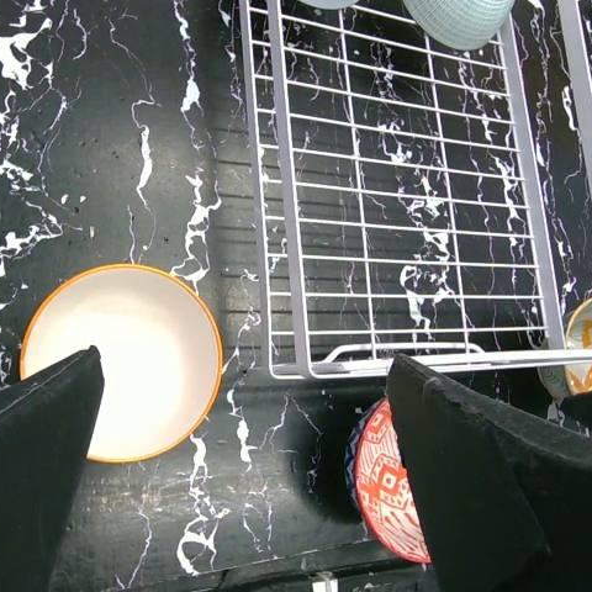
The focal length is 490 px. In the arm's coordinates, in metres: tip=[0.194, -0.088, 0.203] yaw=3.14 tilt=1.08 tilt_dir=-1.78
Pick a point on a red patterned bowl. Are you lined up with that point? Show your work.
Red patterned bowl: at (387, 506)
Going straight down, the gripper lands at: (150, 371)
Gap right in the image: about 0.179 m
Gap up in the image: about -0.097 m
Image right, in the arm's axes = (cos(yaw), sin(yaw)) = (cos(3.14), sin(3.14)) = (-1.000, 0.002)
Image up, in the arm's axes = (-sin(yaw), cos(yaw)) = (-0.002, -1.000)
Move = gap right * image right + gap up * image up = 0.179 * (-1.000, 0.002) + (-0.097) * (-0.002, -1.000) = (-0.179, 0.097) m
New position = tip + move = (0.194, -0.088) + (-0.179, 0.097) = (0.015, 0.009) m
Length of the move = sqrt((-0.179)^2 + 0.097^2) = 0.204 m
Lined up (within 0.02 m)? 0.204 >= 0.02, so no
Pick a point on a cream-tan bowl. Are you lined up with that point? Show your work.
Cream-tan bowl: at (152, 327)
Going straight down, the gripper lands at: (150, 371)
Gap right in the image: about 0.000 m
Gap up in the image: about 0.027 m
Image right, in the arm's axes = (cos(yaw), sin(yaw)) = (cos(3.14), sin(3.14)) = (-1.000, 0.002)
Image up, in the arm's axes = (-sin(yaw), cos(yaw)) = (-0.002, -1.000)
Move = gap right * image right + gap up * image up = 0.000 * (-1.000, 0.002) + 0.027 * (-0.002, -1.000) = (0.000, -0.027) m
New position = tip + move = (0.194, -0.088) + (0.000, -0.027) = (0.194, -0.115) m
Length of the move = sqrt(0.000^2 + (-0.027)^2) = 0.027 m
Lined up (within 0.02 m)? 0.027 >= 0.02, so no
